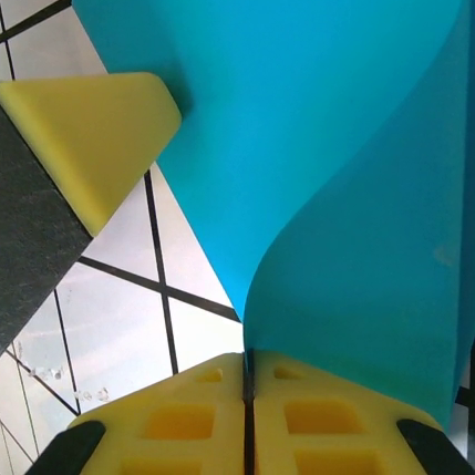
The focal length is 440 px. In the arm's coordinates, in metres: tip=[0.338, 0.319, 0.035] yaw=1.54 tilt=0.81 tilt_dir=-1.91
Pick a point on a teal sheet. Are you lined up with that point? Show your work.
Teal sheet: pixel (359, 86)
Where the gripper would land, going straight down: (306, 340)
Offset right in the picture ≈ 0.012 m
Offset up in the picture ≈ 0.058 m
Picture right, in the arm's axes = (cos(yaw), sin(yaw)) = (cos(1.54), sin(1.54)) = (0.031, 1.000)
Picture up, in the arm's axes = (-sin(yaw), cos(yaw)) = (-1.000, 0.031)
Move = offset right · picture right + offset up · picture up = 0.012 · (0.031, 1.000) + 0.058 · (-1.000, 0.031) = (-0.058, 0.014) m
Target = tip + move = (0.338, 0.319) + (-0.058, 0.014) = (0.280, 0.333) m
Length of the move = √((-0.058)² + 0.014²) = 0.060 m
Lined up (within 0.02 m)? 0.060 ≥ 0.02, so no
